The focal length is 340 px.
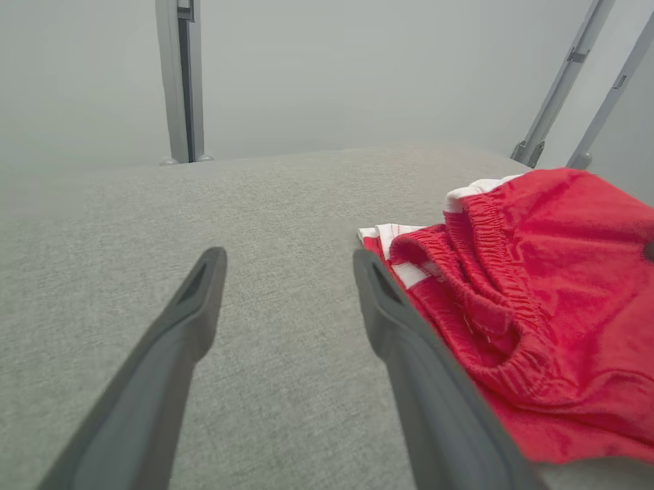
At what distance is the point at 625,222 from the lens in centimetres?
19.9

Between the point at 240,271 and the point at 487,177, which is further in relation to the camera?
the point at 487,177

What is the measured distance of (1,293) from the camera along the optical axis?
0.17m

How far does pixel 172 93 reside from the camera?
1.740 feet

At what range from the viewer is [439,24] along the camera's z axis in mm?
700

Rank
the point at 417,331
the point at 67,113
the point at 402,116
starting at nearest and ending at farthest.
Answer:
the point at 417,331 < the point at 67,113 < the point at 402,116

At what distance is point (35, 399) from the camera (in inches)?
5.09

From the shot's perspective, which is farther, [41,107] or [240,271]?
[41,107]

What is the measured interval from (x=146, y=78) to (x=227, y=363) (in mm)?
525

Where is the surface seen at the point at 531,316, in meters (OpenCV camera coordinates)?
(0.103, 0.036, 0.175)

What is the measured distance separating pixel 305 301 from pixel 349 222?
0.10 metres

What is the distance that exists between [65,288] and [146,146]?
18.12 inches

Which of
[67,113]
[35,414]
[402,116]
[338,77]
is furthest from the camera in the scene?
[402,116]

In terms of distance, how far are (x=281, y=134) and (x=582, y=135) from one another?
885 millimetres

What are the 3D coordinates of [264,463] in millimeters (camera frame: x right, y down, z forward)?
(-24, 86, 131)

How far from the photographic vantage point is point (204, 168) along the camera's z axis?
1.093ft

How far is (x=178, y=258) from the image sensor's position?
0.681 ft

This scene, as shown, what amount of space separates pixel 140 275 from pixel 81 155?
0.46 metres

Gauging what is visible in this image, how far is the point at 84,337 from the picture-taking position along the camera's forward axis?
15.5cm

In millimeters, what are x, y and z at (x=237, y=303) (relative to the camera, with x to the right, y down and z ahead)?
(-51, 33, 187)

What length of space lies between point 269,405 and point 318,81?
638mm

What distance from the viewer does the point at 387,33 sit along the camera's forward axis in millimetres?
658
